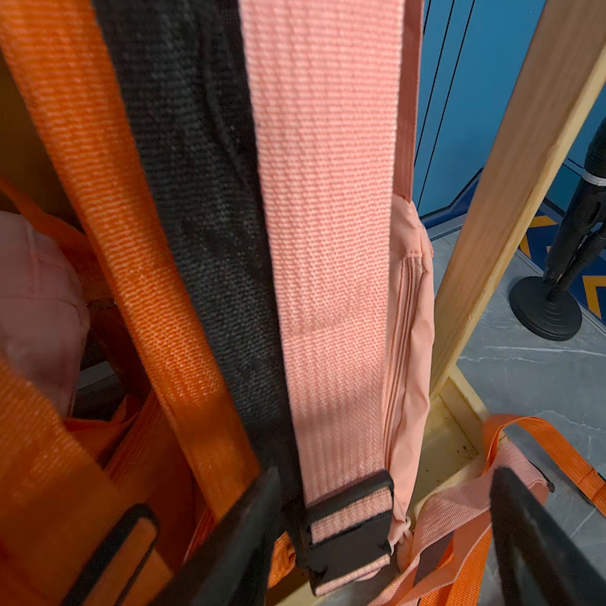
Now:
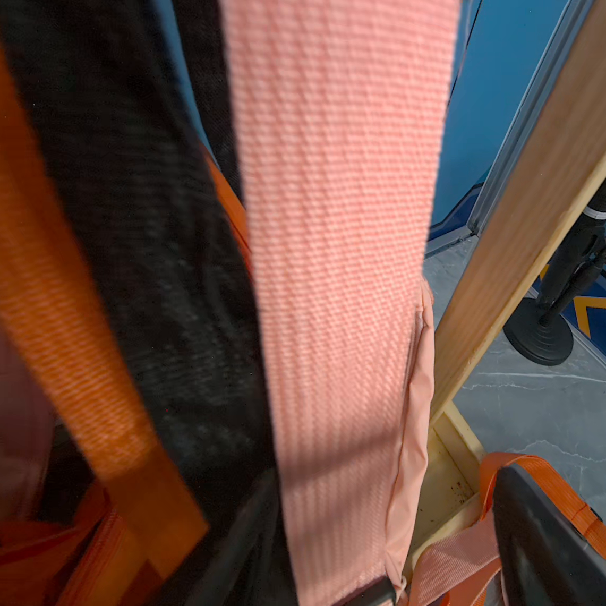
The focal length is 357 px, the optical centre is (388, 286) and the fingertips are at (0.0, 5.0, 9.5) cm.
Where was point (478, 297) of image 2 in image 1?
[475, 251]
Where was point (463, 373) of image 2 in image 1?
[465, 330]
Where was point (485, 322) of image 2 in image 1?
[482, 273]
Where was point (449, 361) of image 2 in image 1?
[452, 317]
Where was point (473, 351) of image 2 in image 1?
[473, 305]
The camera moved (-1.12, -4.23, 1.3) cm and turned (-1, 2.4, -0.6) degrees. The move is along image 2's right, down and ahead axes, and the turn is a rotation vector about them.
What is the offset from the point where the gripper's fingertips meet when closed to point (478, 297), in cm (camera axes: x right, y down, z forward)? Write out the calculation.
Same point in image 1: (475, 251)
Lens distortion: small
With the camera's turn undone = (475, 251) rotated by (1, -2.4, 0.6) degrees = (460, 246)
Shift in y = 246 - 297 = -51 px
Pixels from centre = 246 - 286 = -40 px
Depth = (focal length × move down - pixels from centre × move ahead) / shift = (357 × (-4.23) - (-40) × 1.3) / (-51) = (-1510.11 - (-52)) / (-51) = -1458.11 / (-51) = 28.6 cm
Right of the camera = (x - centre x) × depth / focal length = (478 - 388) × 28.6 / 357 = 7.2 cm
Down from the camera = (y - centre y) × depth / focal length = (297 - 286) × 28.6 / 357 = 0.9 cm
From the fingertips = (right, down, depth) - fingertips = (7.2, 0.9, 28.6) - (0.0, 5.0, 9.5) = (7.2, -4.1, 19.1) cm
Between the fingers? no
